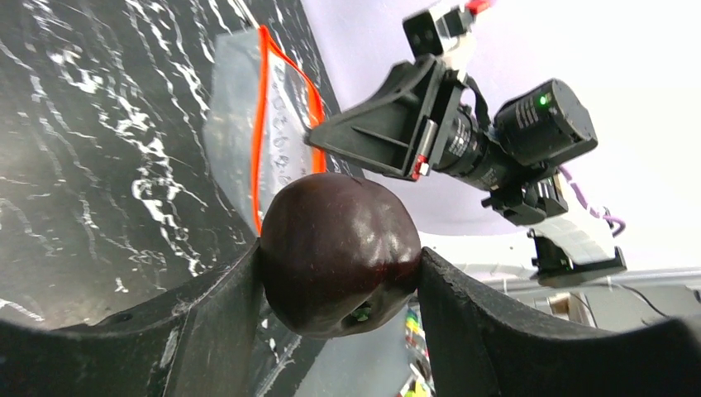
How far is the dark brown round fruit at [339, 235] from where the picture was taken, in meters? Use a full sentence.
The estimated depth of the dark brown round fruit at [339, 235] from the camera is 0.114 m.
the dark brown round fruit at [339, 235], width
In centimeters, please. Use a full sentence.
The dark brown round fruit at [339, 235] is roughly 5.5 cm across.
